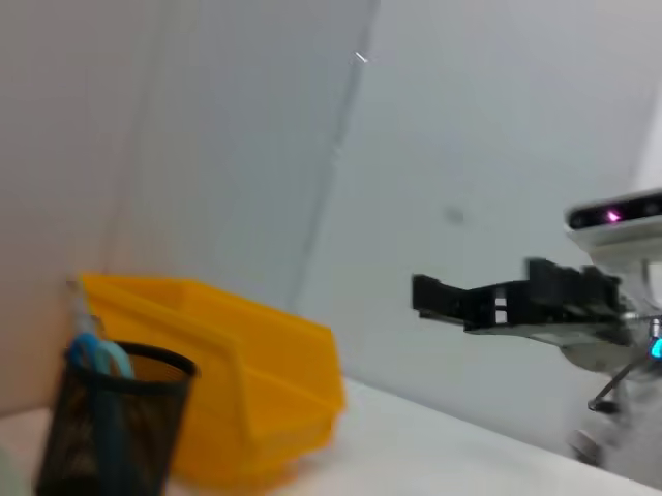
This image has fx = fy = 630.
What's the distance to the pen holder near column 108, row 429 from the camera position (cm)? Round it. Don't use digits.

Thirty-seven centimetres

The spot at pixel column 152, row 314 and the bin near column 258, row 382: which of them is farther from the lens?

The bin near column 258, row 382

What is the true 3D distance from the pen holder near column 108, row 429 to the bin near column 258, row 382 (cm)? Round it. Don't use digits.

Twenty-four centimetres

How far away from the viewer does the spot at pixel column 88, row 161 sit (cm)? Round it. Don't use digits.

Fifty-three centimetres

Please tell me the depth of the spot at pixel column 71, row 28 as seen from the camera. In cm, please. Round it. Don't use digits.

Forty-eight centimetres

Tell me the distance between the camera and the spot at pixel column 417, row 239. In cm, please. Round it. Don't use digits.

Eighty-nine centimetres

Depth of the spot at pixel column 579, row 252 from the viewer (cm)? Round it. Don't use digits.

Eighty-one centimetres

